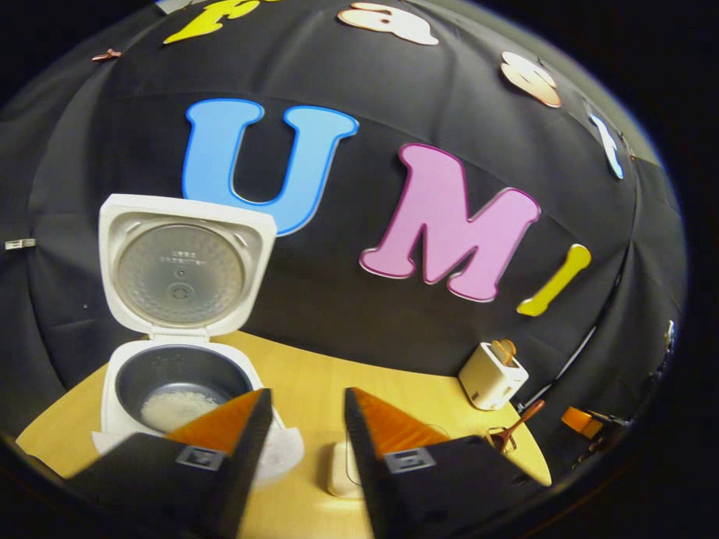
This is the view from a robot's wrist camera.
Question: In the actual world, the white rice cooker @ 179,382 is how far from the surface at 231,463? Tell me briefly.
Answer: About 406 mm apart.

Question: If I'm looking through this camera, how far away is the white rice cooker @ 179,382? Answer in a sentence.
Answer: It's 315 mm away.

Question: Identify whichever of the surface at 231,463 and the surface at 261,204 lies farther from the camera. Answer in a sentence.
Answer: The surface at 261,204 is the more distant one.

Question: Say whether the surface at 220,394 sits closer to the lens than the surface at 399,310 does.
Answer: yes

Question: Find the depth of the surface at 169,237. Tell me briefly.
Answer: Depth: 245 mm.

